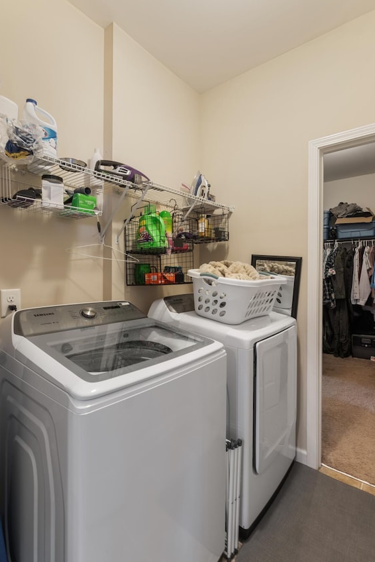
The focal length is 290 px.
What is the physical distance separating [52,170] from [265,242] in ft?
4.73

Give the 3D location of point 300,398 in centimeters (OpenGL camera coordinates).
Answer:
(77, -80, -195)

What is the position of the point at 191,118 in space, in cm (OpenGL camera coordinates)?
(3, 135, -237)

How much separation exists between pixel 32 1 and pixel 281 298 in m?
2.16

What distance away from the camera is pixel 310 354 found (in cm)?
189

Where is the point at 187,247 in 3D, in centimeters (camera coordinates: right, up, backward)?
(0, 23, -192)

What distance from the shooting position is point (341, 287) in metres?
4.17

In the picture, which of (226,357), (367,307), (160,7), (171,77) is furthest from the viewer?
(367,307)

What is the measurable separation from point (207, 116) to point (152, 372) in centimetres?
229

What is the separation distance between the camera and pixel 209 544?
3.80 feet

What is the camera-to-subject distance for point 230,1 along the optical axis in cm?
160

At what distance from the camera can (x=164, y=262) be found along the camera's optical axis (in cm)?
210

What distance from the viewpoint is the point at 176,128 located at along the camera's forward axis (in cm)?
221

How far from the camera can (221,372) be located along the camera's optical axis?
117 cm

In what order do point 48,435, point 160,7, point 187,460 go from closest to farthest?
point 48,435
point 187,460
point 160,7

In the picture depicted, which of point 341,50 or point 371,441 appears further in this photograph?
point 371,441

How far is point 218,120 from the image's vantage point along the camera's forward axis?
2.35 meters

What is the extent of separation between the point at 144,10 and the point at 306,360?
2366 mm

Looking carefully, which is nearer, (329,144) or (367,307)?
(329,144)

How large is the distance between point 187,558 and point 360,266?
4.08 m

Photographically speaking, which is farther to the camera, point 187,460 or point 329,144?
point 329,144

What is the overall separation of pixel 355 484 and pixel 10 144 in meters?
2.60

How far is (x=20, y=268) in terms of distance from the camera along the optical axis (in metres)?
1.41
